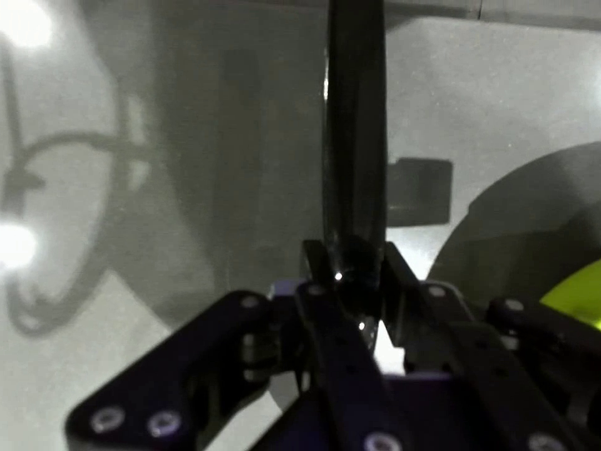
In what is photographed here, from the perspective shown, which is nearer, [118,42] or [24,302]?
[118,42]

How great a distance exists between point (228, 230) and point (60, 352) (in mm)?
120

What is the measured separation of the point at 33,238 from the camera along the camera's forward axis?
0.243 metres

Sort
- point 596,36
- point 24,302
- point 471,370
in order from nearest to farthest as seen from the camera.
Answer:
1. point 471,370
2. point 596,36
3. point 24,302

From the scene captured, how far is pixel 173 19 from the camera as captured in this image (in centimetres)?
22.4

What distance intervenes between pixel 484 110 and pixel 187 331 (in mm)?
183

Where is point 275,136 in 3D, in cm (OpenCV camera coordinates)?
(-1.3, -4.5, 23.0)

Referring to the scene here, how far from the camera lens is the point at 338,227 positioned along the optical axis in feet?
0.490

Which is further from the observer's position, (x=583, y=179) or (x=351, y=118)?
(x=583, y=179)

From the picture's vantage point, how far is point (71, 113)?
23.3cm

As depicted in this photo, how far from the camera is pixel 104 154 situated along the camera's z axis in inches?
9.26

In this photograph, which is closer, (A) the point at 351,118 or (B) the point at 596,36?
(A) the point at 351,118

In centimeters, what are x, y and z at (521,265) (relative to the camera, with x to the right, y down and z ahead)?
(10.9, 2.0, 23.5)

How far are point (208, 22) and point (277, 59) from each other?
3.9cm

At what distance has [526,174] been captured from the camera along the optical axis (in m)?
0.228

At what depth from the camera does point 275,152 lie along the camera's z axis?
0.758 ft

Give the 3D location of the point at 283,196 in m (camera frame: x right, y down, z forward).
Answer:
(-0.009, -0.015, 0.234)

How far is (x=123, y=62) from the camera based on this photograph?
0.749ft

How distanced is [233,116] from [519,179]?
14.3 cm

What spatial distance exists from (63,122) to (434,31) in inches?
7.52

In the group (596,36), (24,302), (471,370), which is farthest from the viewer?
(24,302)

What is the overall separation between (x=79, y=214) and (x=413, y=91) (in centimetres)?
18.3

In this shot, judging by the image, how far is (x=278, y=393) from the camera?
0.811 ft
